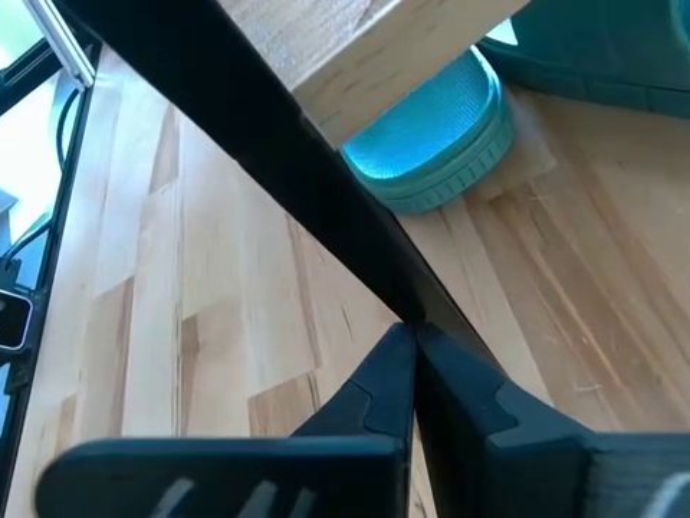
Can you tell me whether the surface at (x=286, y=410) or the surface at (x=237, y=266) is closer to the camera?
the surface at (x=286, y=410)
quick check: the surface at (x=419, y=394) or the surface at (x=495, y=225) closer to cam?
the surface at (x=419, y=394)
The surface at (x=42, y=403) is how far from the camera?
0.312 m
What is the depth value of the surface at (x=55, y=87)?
0.587 m
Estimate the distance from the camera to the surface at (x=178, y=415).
0.247 m
